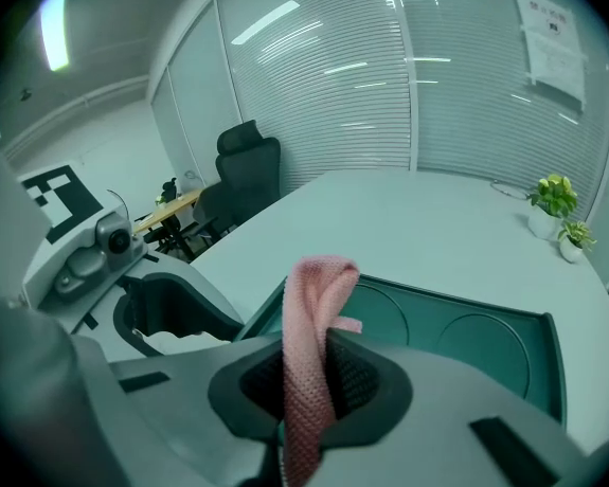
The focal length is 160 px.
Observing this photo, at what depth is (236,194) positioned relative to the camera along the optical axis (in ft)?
3.490

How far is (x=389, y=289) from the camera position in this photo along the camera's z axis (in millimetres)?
119

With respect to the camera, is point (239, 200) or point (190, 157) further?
point (190, 157)

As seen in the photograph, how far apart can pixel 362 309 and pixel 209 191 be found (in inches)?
49.48

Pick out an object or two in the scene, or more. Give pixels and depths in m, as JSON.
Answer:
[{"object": "pink cloth", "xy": [316, 309], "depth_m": 0.096}]

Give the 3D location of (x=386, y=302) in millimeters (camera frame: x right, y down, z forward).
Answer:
(63, 46, 112)

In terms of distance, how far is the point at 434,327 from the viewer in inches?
3.30

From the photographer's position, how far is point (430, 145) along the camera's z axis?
509mm

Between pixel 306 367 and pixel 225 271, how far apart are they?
0.278 m

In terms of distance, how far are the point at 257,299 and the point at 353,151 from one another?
2.624 feet

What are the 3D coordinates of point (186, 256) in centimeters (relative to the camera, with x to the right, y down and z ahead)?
(-141.0, 15.1, 170.7)

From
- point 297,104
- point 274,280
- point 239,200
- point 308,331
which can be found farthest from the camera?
point 239,200

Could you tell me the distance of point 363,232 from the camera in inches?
11.79

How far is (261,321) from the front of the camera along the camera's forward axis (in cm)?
11.6

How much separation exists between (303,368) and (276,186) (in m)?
1.045

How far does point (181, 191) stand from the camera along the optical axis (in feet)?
7.640

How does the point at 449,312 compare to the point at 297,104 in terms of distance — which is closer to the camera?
the point at 449,312

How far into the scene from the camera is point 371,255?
0.243m
